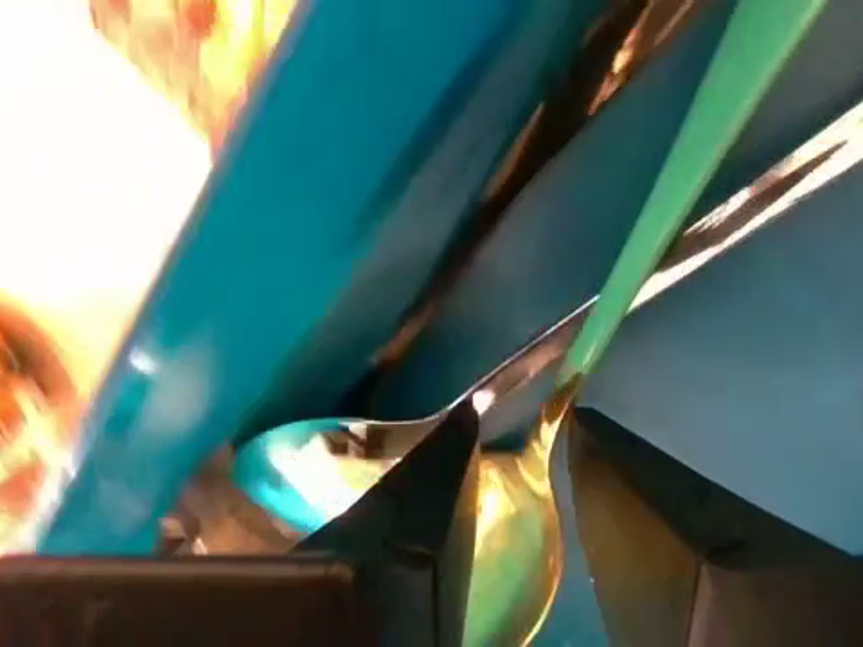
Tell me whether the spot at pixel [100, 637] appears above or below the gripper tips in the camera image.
below
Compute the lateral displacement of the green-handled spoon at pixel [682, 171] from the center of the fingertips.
2.7 centimetres to the right
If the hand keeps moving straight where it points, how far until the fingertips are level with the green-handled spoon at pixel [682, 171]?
0.9 centimetres
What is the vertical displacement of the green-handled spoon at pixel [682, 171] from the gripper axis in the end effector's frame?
4.7 centimetres up
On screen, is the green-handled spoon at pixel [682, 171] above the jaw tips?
yes
